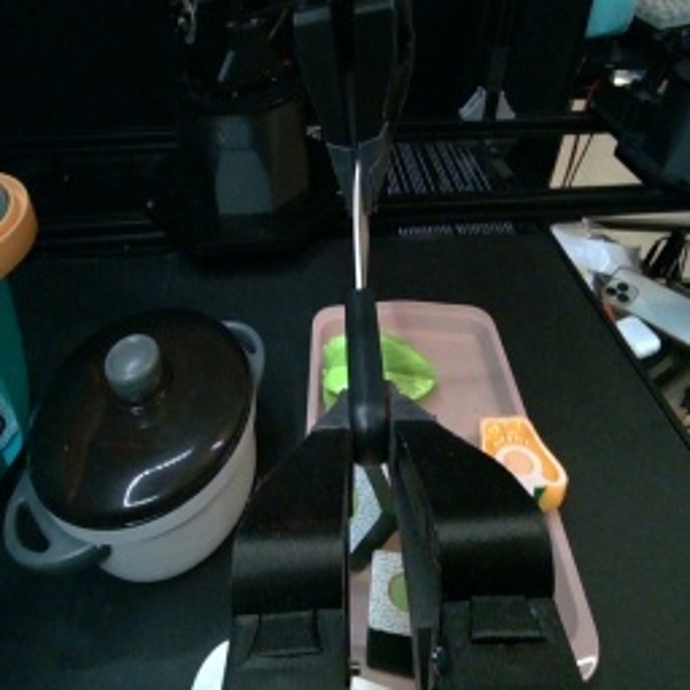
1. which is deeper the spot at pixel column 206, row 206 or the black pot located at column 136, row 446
The spot at pixel column 206, row 206
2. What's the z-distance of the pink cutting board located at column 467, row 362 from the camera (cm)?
34.3 cm
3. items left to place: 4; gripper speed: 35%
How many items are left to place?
4 items
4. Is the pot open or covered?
The pot is covered with its lid.
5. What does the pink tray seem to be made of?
Plastic, by the look of it.
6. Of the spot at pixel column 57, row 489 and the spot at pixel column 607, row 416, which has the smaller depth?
The spot at pixel column 57, row 489
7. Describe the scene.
A black gripper reaches over a dark tabletop with a pink tray holding a green leafy-looking item, an orange toy-like piece and some dark pieces with speckled white faces. A light grey pot with a dark lid sits to the left. Black equipment stands behind, and a phone and other clutter lie off to the right.
